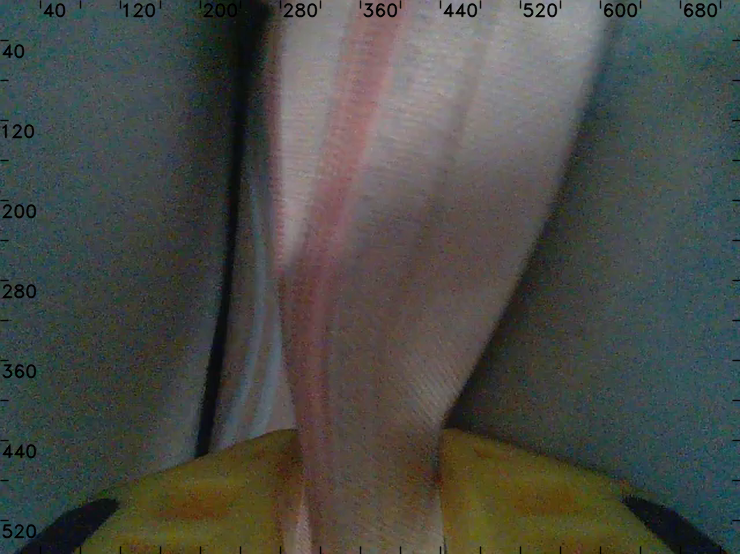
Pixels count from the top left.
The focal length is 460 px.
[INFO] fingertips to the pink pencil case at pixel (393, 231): Right: 0.3 cm, up: 4.7 cm and forward: 0.2 cm
